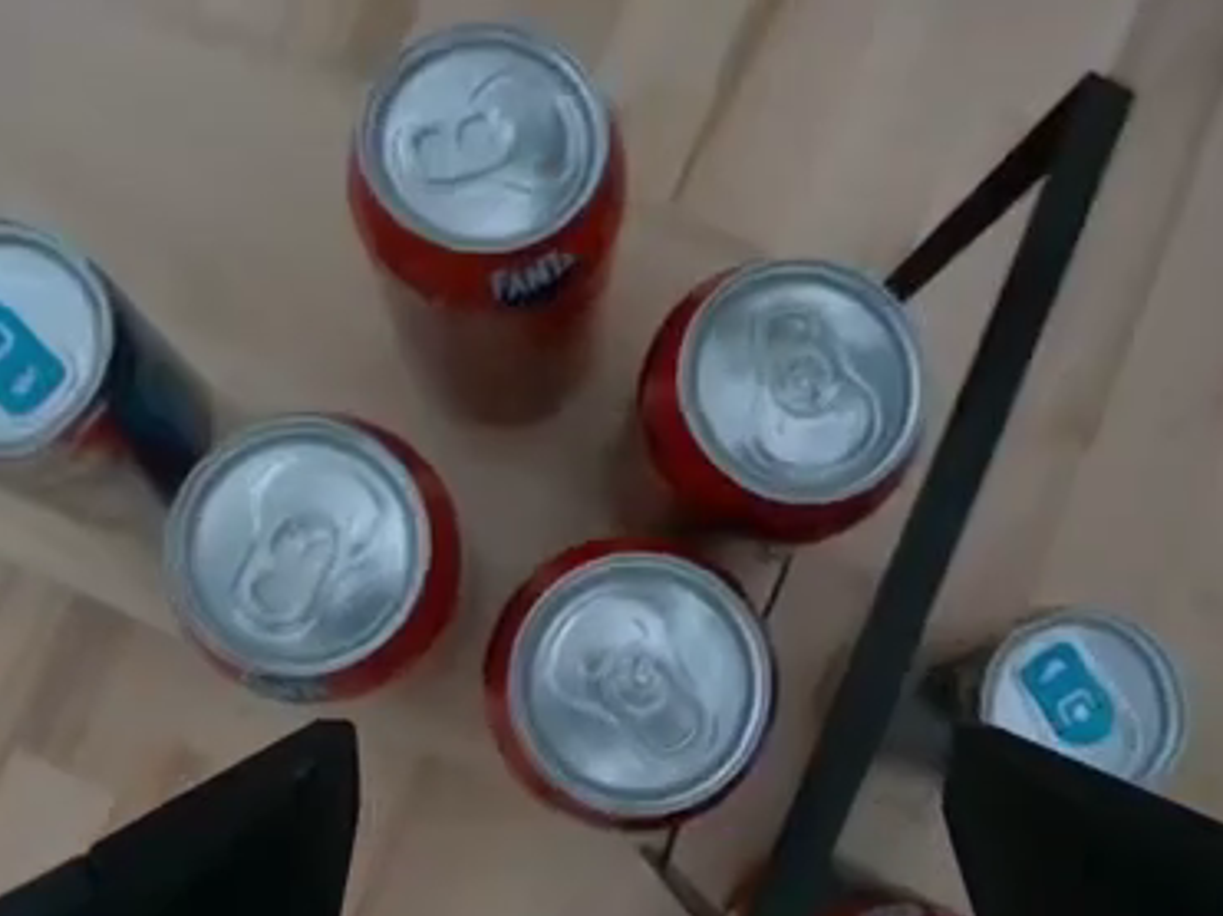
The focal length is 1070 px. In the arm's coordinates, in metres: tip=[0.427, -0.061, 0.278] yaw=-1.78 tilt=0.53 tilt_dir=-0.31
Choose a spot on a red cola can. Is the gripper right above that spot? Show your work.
Red cola can: at (627, 654)
Going straight down, the gripper lands at: (585, 783)
Gap right in the image ≈ 0.009 m
Gap up in the image ≈ 0.028 m
Image right, in the arm's axes = (cos(yaw), sin(yaw)) = (cos(-1.78), sin(-1.78)) = (-0.208, -0.978)
Image up, in the arm's axes = (-sin(yaw), cos(yaw)) = (0.978, -0.208)
Move = gap right × image right + gap up × image up = 0.009 × (-0.208, -0.978) + 0.028 × (0.978, -0.208) = (0.026, -0.015) m
Target = tip + move = (0.427, -0.061) + (0.026, -0.015) = (0.453, -0.076) m
Length of the move = √(0.026² + (-0.015)²) = 0.030 m
Lined up (within 0.02 m)? 0.030 ≥ 0.02, so no
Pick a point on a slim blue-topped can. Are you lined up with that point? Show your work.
Slim blue-topped can: at (18, 370)
Going straight down, the gripper lands at: (585, 783)
Gap right in the image ≈ -0.115 m
Gap up in the image ≈ 0.082 m
Image right, in the arm's axes = (cos(yaw), sin(yaw)) = (cos(-1.78), sin(-1.78)) = (-0.208, -0.978)
Image up, in the arm's axes = (-sin(yaw), cos(yaw)) = (0.978, -0.208)
Move = gap right × image right + gap up × image up = -0.115 × (-0.208, -0.978) + 0.082 × (0.978, -0.208) = (0.104, 0.095) m
Target = tip + move = (0.427, -0.061) + (0.104, 0.095) = (0.531, 0.034) m
Length of the move = √(0.104² + 0.095²) = 0.141 m
Lined up (within 0.02 m)? 0.141 ≥ 0.02, so no
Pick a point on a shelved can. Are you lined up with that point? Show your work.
Shelved can: at (486, 143)
Going straight down, the gripper lands at: (585, 783)
Gap right in the image ≈ -0.021 m
Gap up in the image ≈ 0.138 m
Image right, in the arm's axes = (cos(yaw), sin(yaw)) = (cos(-1.78), sin(-1.78)) = (-0.208, -0.978)
Image up, in the arm's axes = (-sin(yaw), cos(yaw)) = (0.978, -0.208)
Move = gap right × image right + gap up × image up = -0.021 × (-0.208, -0.978) + 0.138 × (0.978, -0.208) = (0.139, -0.008) m
Target = tip + move = (0.427, -0.061) + (0.139, -0.008) = (0.566, -0.069) m
Length of the move = √(0.139² + (-0.008)²) = 0.139 m
Lined up (within 0.02 m)? 0.139 ≥ 0.02, so no
